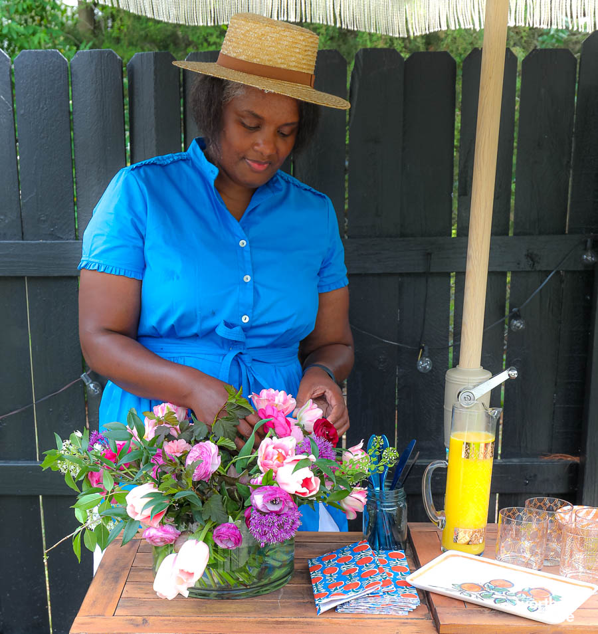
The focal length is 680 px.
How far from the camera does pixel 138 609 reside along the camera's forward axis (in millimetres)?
1223

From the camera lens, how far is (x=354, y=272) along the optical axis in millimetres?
2439

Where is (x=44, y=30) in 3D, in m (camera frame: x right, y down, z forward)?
(-1.76, -1.98, 4.69)

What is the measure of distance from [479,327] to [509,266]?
0.85 meters

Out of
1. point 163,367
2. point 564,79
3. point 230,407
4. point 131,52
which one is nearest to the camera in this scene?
point 230,407

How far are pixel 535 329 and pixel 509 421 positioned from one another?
368 mm

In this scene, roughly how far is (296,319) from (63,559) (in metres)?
1.47

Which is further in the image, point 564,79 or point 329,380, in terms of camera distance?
point 564,79

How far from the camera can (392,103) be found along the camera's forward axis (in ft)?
7.78

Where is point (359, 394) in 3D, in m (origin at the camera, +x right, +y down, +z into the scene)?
(0.23, 0.29, 2.53)

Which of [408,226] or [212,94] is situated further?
[408,226]

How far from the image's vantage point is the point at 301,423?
1.25 m

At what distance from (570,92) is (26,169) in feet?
6.29

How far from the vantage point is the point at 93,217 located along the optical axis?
165 centimetres

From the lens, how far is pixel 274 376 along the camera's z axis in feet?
6.01

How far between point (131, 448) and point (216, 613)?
332mm

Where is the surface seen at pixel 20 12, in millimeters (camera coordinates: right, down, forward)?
(-1949, -2125, 4734)

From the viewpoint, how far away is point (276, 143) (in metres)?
1.70

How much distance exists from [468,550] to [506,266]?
1.31 meters

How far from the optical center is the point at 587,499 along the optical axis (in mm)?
2562

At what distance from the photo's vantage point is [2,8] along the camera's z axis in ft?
15.1

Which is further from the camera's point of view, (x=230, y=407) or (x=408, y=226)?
(x=408, y=226)

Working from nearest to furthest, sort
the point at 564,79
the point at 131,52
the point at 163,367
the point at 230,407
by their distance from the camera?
the point at 230,407 < the point at 163,367 < the point at 564,79 < the point at 131,52
